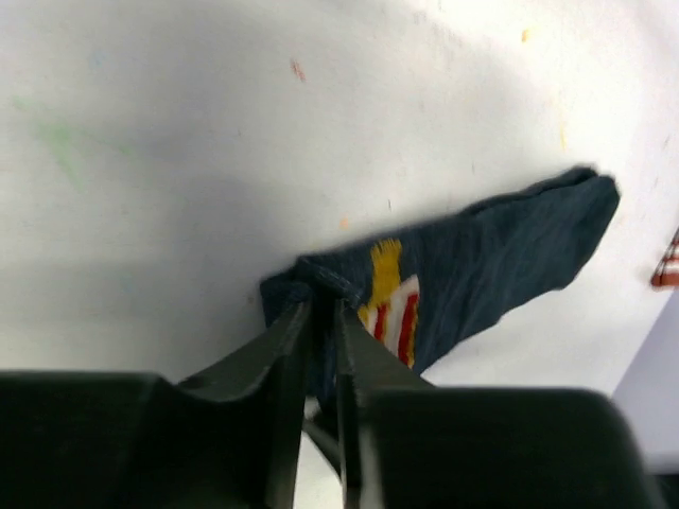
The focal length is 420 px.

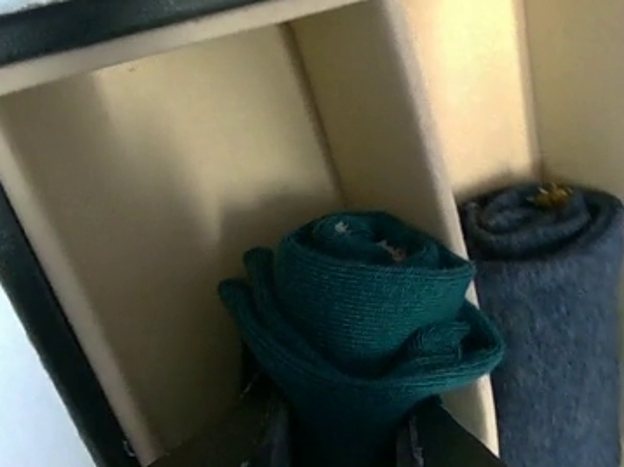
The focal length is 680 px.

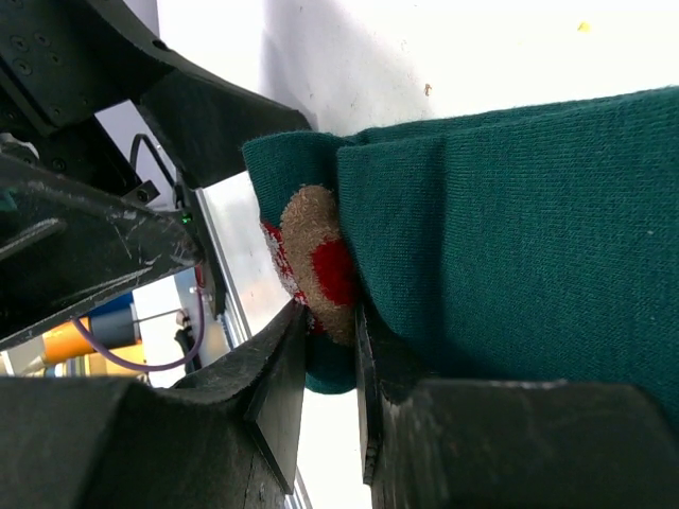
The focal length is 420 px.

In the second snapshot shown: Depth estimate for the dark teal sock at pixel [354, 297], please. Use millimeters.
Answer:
112 millimeters
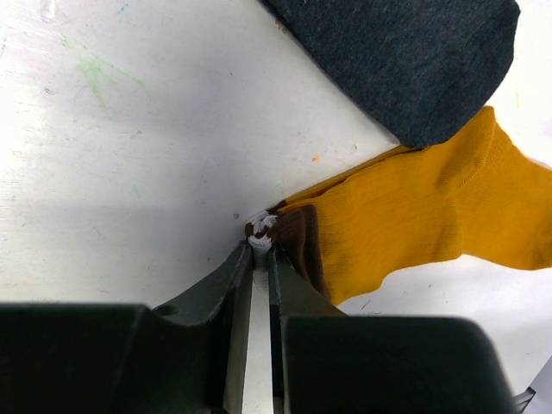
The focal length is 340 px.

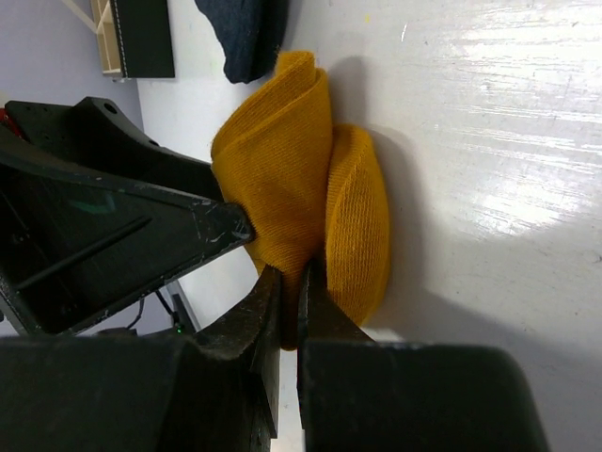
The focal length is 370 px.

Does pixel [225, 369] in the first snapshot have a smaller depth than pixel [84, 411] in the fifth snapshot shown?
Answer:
No
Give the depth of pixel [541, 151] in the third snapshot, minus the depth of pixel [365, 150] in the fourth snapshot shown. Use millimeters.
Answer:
-87 millimeters
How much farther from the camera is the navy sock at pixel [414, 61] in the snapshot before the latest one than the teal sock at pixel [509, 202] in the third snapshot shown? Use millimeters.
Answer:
59 millimeters
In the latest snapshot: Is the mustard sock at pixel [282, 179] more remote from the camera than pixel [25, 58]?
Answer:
No
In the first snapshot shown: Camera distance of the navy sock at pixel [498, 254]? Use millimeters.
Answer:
211 millimeters
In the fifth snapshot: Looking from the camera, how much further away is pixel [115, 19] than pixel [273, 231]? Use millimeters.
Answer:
198 millimeters
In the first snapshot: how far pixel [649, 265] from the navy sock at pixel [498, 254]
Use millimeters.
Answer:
307 millimeters
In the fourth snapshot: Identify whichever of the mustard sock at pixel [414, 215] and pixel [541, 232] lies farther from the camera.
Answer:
Pixel [541, 232]
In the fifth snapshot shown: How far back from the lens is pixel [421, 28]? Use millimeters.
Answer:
98 millimeters
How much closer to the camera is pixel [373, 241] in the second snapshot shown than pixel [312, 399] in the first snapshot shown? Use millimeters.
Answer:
42 millimeters
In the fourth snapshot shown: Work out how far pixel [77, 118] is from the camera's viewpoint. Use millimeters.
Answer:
104 millimeters
